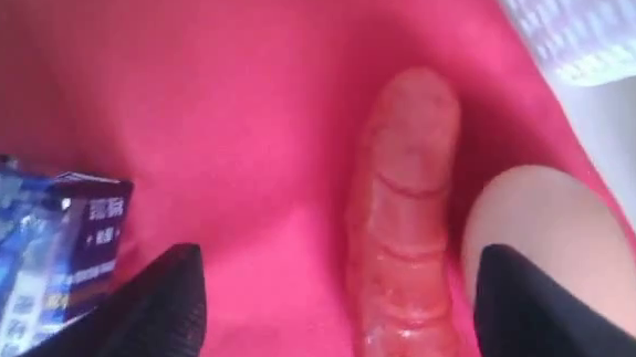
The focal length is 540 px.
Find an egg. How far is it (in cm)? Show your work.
Pixel: (552, 242)
Endpoints: (466, 226), (635, 260)
Span in pixels = sqrt((635 - 466)**2 + (260 - 226)**2) = 172 px
Actual span ~ 4.0 cm
Distance from the camera = focal length * actual span / span in pixels = 540 * 4.0 / 172 = 12.6 cm
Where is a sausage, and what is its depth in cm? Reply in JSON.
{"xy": [407, 242], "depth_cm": 14.2}
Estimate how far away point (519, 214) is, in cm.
13.1
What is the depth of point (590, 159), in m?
0.16
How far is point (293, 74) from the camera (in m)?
0.16
